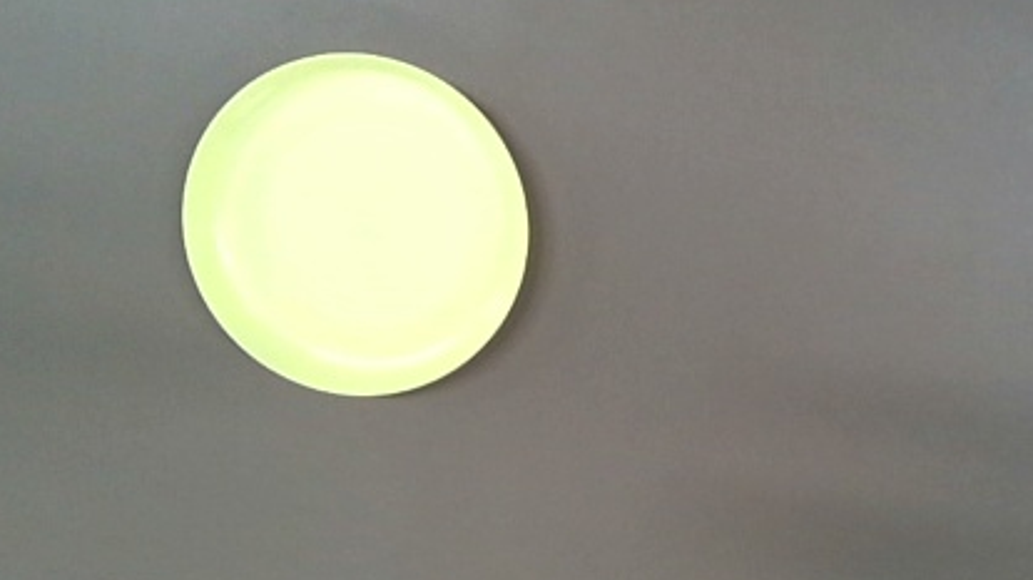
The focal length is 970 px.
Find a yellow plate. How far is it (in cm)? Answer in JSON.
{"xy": [352, 190], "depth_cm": 52.0}
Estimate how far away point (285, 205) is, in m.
0.52
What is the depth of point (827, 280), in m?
0.53
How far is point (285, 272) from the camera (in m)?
0.53
